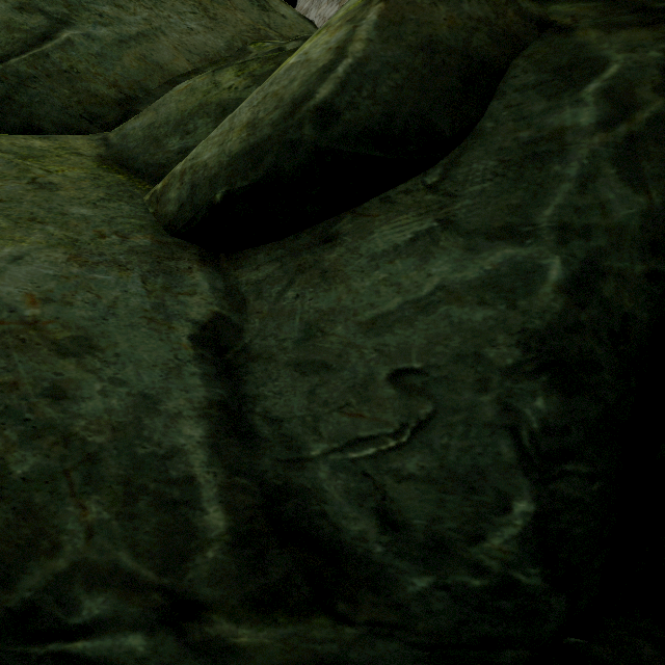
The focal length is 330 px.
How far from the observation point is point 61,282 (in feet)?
2.80

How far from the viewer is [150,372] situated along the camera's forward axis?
794mm

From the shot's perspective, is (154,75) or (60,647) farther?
(154,75)

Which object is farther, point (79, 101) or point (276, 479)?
point (79, 101)

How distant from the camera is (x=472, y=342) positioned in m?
0.67

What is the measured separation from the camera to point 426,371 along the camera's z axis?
2.26 ft

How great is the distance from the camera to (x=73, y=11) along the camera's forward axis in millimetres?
1801

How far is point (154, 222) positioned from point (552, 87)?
1.09 m

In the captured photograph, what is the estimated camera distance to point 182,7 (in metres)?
2.06

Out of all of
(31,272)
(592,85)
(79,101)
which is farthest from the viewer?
(79,101)

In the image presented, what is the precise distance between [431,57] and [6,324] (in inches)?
46.1

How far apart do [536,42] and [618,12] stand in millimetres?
171

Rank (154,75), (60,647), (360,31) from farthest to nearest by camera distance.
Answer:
1. (154,75)
2. (360,31)
3. (60,647)

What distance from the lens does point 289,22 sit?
2.36m

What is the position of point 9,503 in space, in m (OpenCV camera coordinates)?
(-0.64, 0.34, 0.66)

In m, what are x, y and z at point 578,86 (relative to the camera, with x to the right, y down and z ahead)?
(0.52, -0.52, 0.70)

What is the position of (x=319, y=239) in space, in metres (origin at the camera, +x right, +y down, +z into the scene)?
(-0.03, -0.24, 0.86)

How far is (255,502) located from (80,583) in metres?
0.33

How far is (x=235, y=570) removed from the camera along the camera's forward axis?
649mm

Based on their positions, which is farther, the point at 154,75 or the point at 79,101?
the point at 154,75

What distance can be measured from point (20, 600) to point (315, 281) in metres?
0.84

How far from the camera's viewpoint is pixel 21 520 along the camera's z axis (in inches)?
25.7

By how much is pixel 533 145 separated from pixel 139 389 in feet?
3.38
